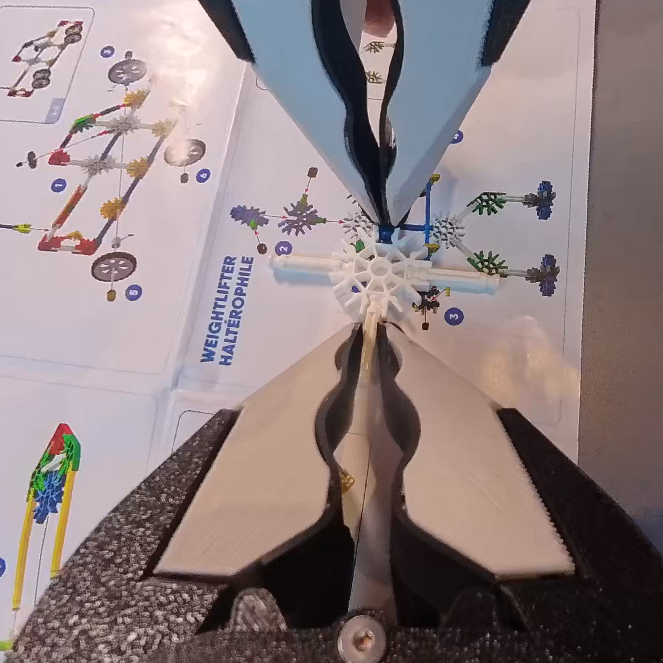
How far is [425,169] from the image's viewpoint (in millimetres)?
132

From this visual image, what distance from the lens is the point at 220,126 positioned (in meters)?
0.20

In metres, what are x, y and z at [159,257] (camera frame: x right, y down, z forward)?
(-0.068, -0.028, 0.183)

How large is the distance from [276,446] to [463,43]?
0.10 meters

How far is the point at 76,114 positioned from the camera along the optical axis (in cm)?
21.5

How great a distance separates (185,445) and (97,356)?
0.10 meters

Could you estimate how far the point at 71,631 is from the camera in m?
0.06

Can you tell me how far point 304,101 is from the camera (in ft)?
0.40

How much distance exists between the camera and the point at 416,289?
0.519 feet

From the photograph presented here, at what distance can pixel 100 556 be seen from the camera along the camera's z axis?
0.217 ft

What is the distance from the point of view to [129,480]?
0.15 meters

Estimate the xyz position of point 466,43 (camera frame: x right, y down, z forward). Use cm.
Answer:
(3.1, -6.3, 9.8)

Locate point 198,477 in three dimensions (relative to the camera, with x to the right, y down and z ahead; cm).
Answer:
(-2.5, 2.8, 8.0)

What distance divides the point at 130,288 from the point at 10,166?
0.09 m

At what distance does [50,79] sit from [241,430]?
219 millimetres

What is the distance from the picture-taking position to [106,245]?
0.19 m
